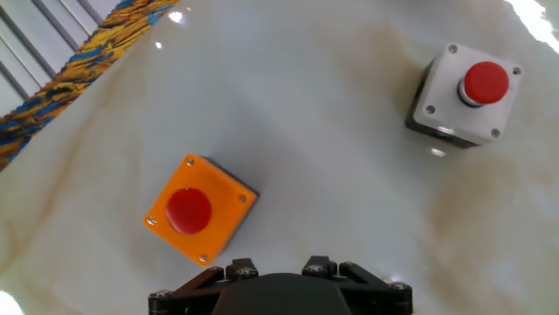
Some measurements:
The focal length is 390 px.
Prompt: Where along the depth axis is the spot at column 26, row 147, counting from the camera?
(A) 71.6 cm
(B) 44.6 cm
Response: B

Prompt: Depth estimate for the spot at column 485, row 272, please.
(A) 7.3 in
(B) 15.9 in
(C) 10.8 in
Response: B

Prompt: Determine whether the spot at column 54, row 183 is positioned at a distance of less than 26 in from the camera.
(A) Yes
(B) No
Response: A

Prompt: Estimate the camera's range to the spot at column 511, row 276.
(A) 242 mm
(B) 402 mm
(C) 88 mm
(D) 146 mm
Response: B

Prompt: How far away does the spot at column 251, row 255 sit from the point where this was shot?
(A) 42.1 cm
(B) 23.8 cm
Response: A

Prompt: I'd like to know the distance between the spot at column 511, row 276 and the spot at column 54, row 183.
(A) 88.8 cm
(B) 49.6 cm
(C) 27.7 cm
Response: B

